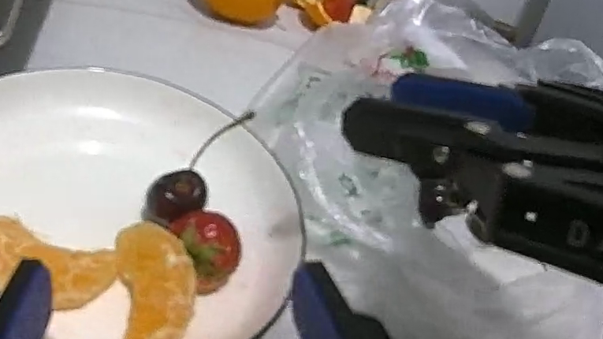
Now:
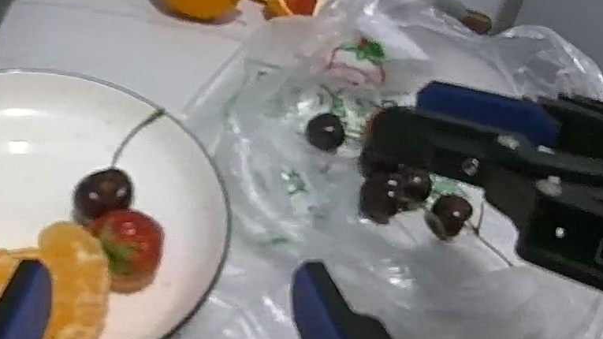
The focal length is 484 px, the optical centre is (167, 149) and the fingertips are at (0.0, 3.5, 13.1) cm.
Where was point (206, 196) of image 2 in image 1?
[276, 198]
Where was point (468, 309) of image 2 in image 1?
[509, 311]
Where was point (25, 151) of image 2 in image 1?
[89, 151]
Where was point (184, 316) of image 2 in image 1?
[270, 318]
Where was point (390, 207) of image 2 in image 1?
[436, 212]
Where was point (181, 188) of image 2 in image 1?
[249, 190]
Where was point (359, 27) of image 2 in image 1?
[406, 36]
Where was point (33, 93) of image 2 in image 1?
[95, 91]
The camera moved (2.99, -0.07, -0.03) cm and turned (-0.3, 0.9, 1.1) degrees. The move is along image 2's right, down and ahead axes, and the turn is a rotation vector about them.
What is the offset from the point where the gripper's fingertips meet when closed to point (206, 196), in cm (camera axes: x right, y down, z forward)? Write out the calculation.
Match in image 1: (276, 198)
Lens distortion: small
With the camera's turn undone = (276, 198) rotated by (0.3, -0.9, -1.1) degrees = (269, 193)
Parallax in x = 269 - 206 = 63 px
Pixels from centre = 269 - 167 = 102 px
Depth = (focal length × move right - pixels from centre × move ahead) / parallax = (484 × 2.99 - 102 × (-0.03)) / 63 = (1447.16 - (-3.06)) / 63 = 1450.22 / 63 = 23.0 cm
Right of the camera = (x - centre x) × depth / focal length = (206 - 167) × 23.0 / 484 = 1.9 cm
Down from the camera = (y - centre y) × depth / focal length = (196 - 149) × 23.0 / 484 = 2.2 cm
Offset = (right, down, depth) - fingertips = (1.9, 2.2, 23.0) - (0.0, 3.5, 13.1) = (1.9, -1.3, 9.9) cm
Would the fingertips close on that exact spot? no
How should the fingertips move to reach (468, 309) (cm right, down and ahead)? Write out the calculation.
Match in image 1: (509, 311)
Lens distortion: too large to triangulate
Estimated depth ≈ 22.1 cm
Right of the camera ≈ 16.8 cm
Down from the camera ≈ 8.9 cm
Offset = (right, down, depth) - fingertips = (16.8, 8.9, 22.1) - (0.0, 3.5, 13.1) = (16.8, 5.4, 9.0) cm
Would the fingertips close on that exact spot? no
